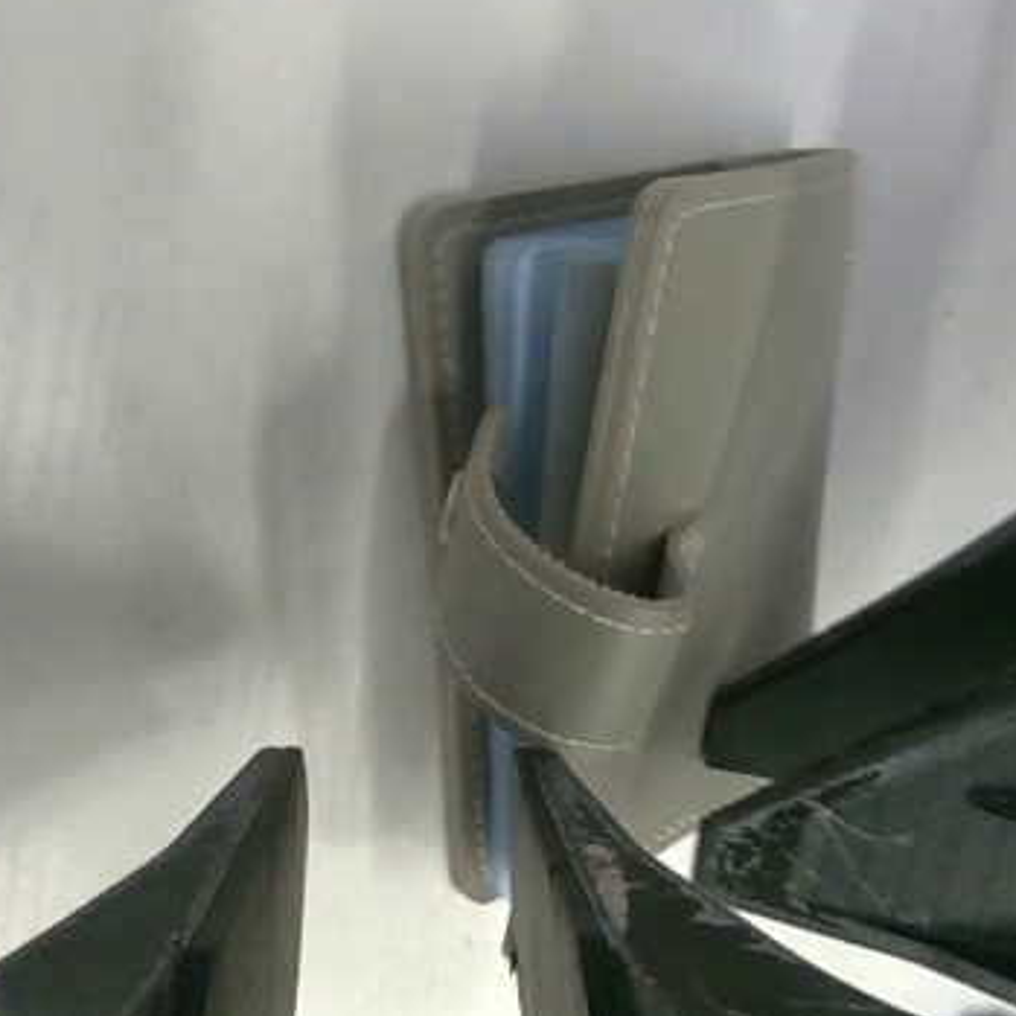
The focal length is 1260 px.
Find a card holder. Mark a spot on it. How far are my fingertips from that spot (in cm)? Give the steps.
Where the fingertips would meet: at (405, 776), depth ≈ 14.9 cm
Card holder: at (595, 630), depth ≈ 14.3 cm
Ahead = object depth - fingertip depth = 14.3 - 14.9 = -0.6 cm
Right of the fingertips ≈ 2.2 cm
Down from the fingertips ≈ -1.7 cm
Distance = sqrt(ahead^2 + right^2 + down^2) = sqrt((-0.6)^2 + 2.2^2 + (-1.7)^2) = 2.8 cm
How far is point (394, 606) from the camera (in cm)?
17.3
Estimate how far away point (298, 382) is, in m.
0.155
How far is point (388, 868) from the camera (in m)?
0.185
